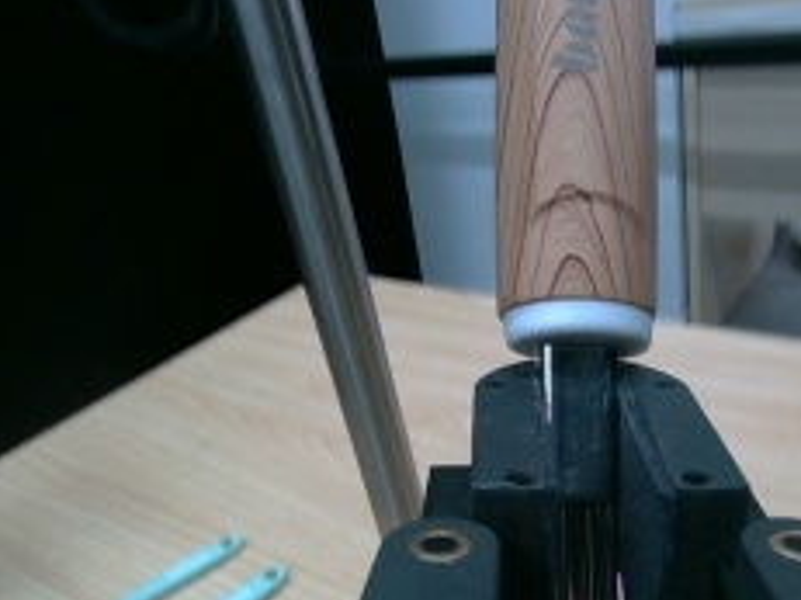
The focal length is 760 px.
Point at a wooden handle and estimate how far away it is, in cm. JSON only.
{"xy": [573, 136], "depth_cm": 11.5}
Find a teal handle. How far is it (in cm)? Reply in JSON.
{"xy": [199, 560], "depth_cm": 43.1}
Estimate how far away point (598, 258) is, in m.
0.109
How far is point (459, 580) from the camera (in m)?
0.066
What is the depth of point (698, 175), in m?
1.537
